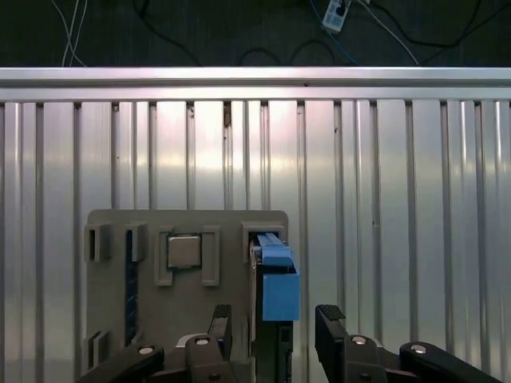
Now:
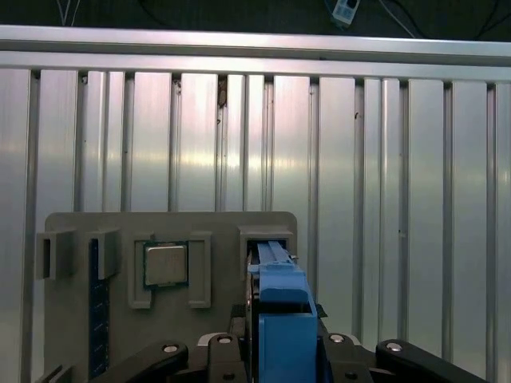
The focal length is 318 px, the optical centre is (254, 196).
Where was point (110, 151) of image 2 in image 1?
[139, 164]
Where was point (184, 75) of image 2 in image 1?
[196, 102]
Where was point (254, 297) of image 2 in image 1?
[258, 263]
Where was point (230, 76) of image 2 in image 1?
[233, 102]
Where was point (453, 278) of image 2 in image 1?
[417, 259]
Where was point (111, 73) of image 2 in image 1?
[137, 103]
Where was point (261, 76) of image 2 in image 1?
[258, 102]
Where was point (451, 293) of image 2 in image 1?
[416, 271]
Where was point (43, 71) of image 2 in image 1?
[83, 103]
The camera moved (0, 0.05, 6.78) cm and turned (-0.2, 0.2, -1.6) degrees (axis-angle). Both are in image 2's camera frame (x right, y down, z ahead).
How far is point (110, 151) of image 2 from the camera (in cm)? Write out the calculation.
Match in image 1: (139, 164)
Lens distortion: small
Corrected for the turn = (139, 164) rotated by (0.2, -0.2, 1.6) degrees = (139, 160)
Shift in x = 139 − 110 = 29 px
Pixels from centre = 139 − 254 = -115 px
Depth = (focal length × move right − pixels from centre × move ahead) / shift = (318 × 0 − (-115) × 6.78) / 29 = (0 − (-779.7)) / 29 = 779.7 / 29 = 26.9 cm
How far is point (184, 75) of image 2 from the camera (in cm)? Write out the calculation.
Match in image 1: (196, 102)
Lens distortion: small
Corrected for the turn = (196, 102) rotated by (0.2, -0.2, 1.6) degrees = (197, 99)
Shift in y = 99 − 75 = 24 px
Pixels from centre = 99 − 196 = -97 px
Depth = (focal length × move down − pixels from centre × move ahead) / shift = (318 × 0.05 − (-97) × 6.78) / 24 = (15.9 − (-657.66)) / 24 = 673.56 / 24 = 28.1 cm
